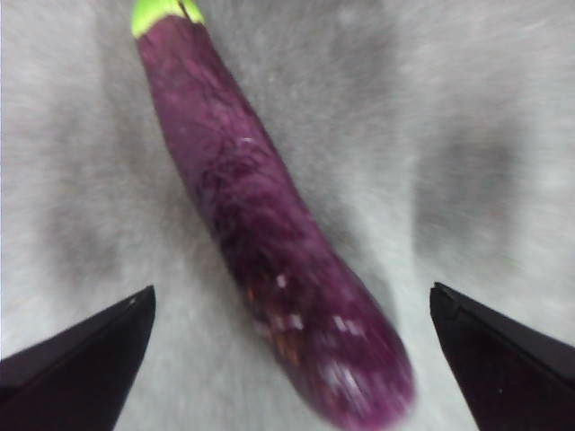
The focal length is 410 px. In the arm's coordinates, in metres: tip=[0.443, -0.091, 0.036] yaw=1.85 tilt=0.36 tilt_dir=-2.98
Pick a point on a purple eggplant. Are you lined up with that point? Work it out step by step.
Purple eggplant: pixel (269, 224)
Where the gripper would land: (294, 298)
Error right in the image ≈ -0.008 m
Error up in the image ≈ 0.024 m
Image right, in the arm's axes = (cos(yaw), sin(yaw)) = (cos(1.85), sin(1.85)) = (-0.276, 0.961)
Image up, in the arm's axes = (-sin(yaw), cos(yaw)) = (-0.961, -0.276)
Move = error right * image right + error up * image up = -0.008 * (-0.276, 0.961) + 0.024 * (-0.961, -0.276) = (-0.021, -0.014) m
Target = tip + move = (0.443, -0.091) + (-0.021, -0.014) = (0.422, -0.105) m
Distance to move = sqrt((-0.021)^2 + (-0.014)^2) = 0.025 m
Lined up (within 0.02 m)? 0.025 >= 0.02, so no
